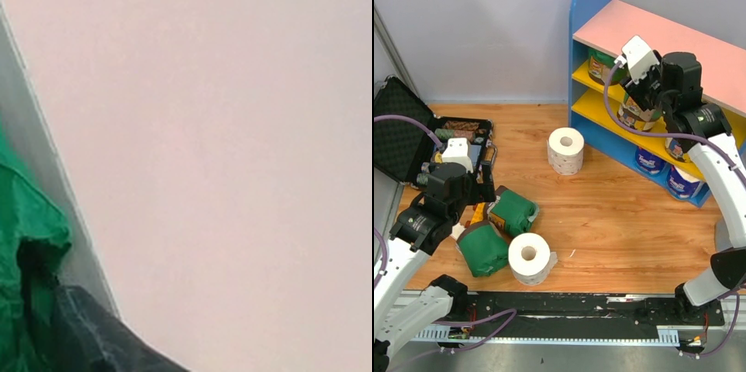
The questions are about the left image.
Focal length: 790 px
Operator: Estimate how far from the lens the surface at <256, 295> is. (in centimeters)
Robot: Approx. 17.9 cm.
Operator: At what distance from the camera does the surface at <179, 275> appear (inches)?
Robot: Approx. 6.3 in.
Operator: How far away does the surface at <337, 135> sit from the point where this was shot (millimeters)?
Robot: Approx. 224 mm.
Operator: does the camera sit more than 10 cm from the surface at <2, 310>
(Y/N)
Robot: Y.
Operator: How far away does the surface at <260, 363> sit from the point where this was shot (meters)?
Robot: Approx. 0.175 m.
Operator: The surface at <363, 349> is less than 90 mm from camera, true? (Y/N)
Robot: N.
